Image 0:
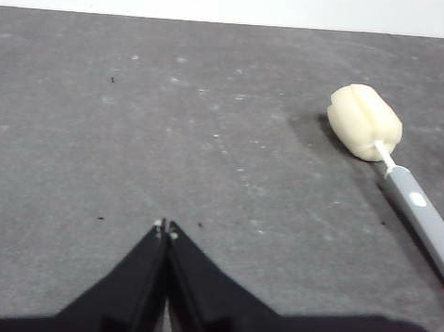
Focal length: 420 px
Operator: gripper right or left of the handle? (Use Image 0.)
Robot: Left.
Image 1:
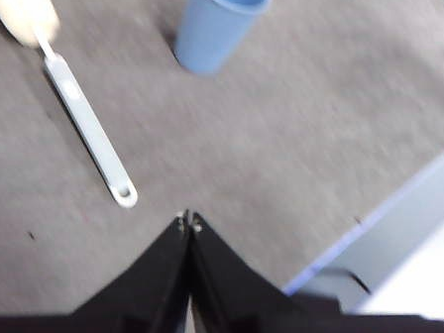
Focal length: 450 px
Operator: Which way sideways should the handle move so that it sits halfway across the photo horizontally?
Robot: Right.
